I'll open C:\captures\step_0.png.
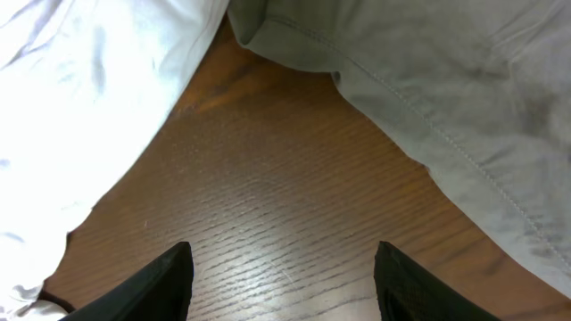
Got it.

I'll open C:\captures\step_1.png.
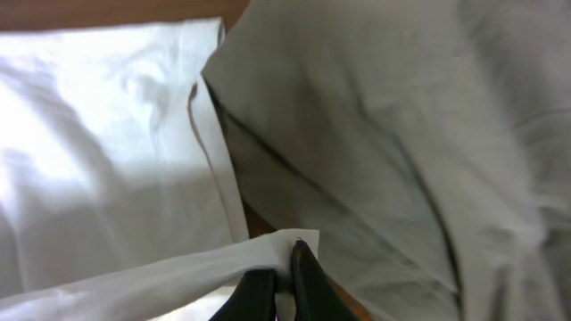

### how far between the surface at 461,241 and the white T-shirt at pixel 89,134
0.23 metres

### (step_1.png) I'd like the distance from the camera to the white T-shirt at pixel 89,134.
0.18 metres

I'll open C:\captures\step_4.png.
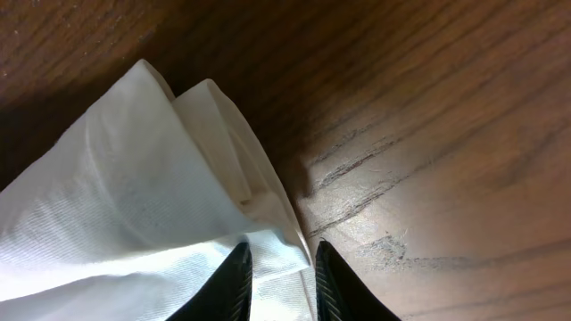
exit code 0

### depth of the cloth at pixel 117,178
0.08 metres

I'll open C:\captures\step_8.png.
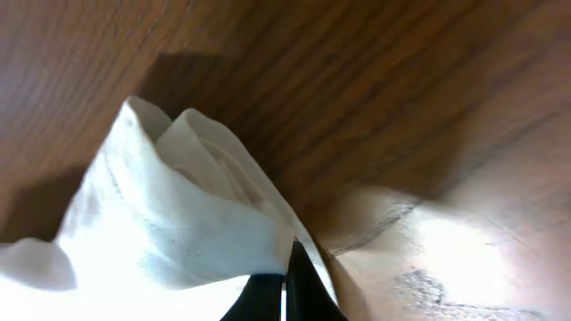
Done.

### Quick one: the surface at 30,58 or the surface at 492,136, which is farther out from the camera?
the surface at 30,58

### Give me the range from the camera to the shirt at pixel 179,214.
0.07 metres

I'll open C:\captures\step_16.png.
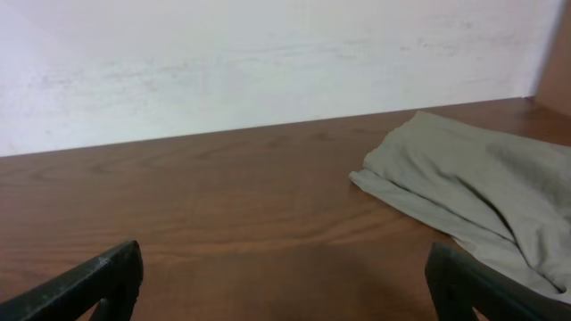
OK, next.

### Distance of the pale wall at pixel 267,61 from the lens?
0.54 metres

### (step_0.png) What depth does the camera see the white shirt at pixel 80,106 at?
0.19 metres

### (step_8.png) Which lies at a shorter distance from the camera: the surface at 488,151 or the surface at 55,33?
the surface at 488,151

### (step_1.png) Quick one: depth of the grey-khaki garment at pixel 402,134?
0.18 metres

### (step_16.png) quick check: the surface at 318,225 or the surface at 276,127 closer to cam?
the surface at 318,225

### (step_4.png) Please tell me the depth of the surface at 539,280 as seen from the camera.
0.12 metres

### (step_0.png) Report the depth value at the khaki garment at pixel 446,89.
0.19 metres

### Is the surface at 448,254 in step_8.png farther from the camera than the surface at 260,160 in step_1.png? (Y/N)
N

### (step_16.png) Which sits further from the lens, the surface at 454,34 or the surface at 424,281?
the surface at 454,34

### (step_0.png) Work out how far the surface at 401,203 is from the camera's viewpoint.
0.20 metres

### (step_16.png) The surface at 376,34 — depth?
0.54 metres

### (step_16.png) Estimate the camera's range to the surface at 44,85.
0.54 metres

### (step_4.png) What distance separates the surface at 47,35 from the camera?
0.09 metres

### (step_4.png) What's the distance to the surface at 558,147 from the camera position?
0.10 metres

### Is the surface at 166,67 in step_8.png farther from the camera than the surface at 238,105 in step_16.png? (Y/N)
N

